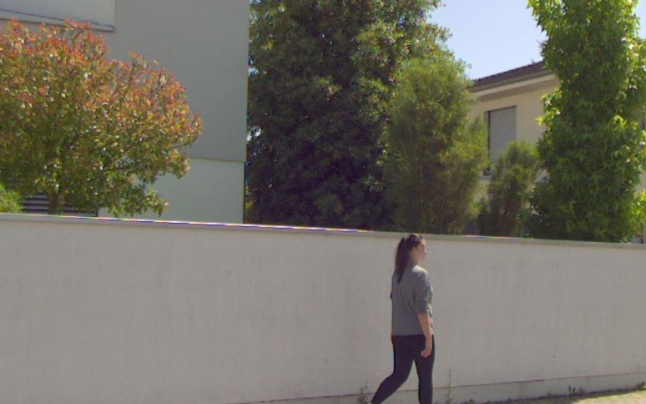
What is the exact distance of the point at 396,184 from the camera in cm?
922

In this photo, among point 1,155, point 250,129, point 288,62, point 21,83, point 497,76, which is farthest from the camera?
point 497,76

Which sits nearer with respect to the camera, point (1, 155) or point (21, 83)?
point (1, 155)

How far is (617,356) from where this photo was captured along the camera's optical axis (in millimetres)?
10205

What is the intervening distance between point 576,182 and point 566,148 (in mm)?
428

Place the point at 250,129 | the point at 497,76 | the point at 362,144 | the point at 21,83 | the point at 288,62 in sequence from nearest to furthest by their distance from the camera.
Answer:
1. the point at 21,83
2. the point at 362,144
3. the point at 288,62
4. the point at 250,129
5. the point at 497,76

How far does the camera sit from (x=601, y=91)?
10.7 m

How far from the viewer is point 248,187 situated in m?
13.3

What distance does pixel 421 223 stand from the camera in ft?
29.9

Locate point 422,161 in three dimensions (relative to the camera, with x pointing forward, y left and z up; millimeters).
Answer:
(8929, -1069, 417)

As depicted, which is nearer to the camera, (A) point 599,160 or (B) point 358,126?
(A) point 599,160

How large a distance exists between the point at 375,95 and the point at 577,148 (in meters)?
3.30

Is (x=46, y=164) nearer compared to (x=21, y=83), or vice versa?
(x=46, y=164)

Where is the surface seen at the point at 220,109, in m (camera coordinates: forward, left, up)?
(12.00, 1.50, 1.28)

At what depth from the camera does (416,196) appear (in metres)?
9.28

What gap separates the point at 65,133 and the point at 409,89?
368 cm

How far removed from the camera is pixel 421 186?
9249 millimetres

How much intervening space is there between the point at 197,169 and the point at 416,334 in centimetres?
549

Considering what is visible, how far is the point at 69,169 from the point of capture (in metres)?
7.82

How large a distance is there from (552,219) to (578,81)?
1772 mm

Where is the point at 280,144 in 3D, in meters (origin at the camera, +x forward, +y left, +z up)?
(12.31, 0.63, 0.81)

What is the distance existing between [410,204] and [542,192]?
2.30m

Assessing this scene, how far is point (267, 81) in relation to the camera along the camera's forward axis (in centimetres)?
1250
